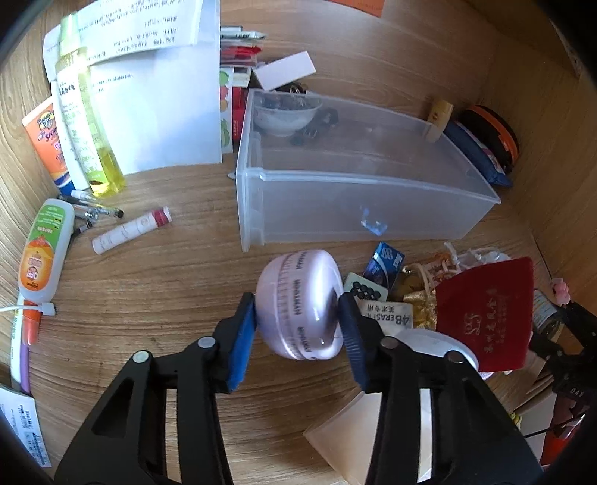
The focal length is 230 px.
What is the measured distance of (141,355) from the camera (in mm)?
62

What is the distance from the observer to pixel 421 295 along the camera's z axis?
13.5cm

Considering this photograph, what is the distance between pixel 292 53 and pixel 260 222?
27.8cm

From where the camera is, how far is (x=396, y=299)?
0.522 ft

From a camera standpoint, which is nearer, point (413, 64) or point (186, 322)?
point (186, 322)

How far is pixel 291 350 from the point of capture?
0.329 feet

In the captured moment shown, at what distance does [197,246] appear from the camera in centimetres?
17.4

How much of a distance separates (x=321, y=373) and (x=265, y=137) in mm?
256

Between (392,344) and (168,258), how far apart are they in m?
0.167

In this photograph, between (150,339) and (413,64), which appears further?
(413,64)

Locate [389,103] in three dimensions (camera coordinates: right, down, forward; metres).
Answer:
(0.169, -0.258, 0.347)

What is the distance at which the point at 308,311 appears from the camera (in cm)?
9.9

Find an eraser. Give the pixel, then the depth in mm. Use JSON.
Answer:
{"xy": [389, 318], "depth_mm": 132}

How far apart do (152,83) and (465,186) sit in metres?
0.352

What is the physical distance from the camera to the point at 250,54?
0.542 ft

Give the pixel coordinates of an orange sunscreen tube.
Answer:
(47, 140)

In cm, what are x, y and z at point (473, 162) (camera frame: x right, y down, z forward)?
(31.9, -14.5, 31.1)

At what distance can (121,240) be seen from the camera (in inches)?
6.09

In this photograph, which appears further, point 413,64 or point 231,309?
point 413,64
